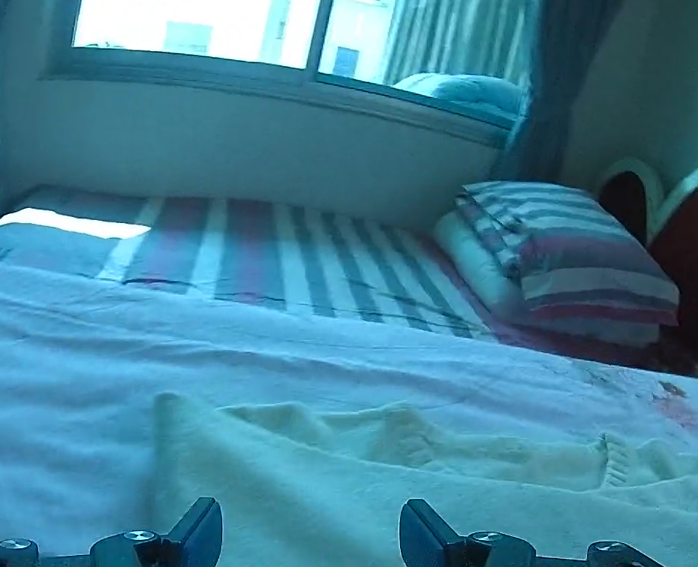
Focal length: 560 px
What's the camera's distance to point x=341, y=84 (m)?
1.85
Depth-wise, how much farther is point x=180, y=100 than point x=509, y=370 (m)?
1.30
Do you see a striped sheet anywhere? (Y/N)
Y.
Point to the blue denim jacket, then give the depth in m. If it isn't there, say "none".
none
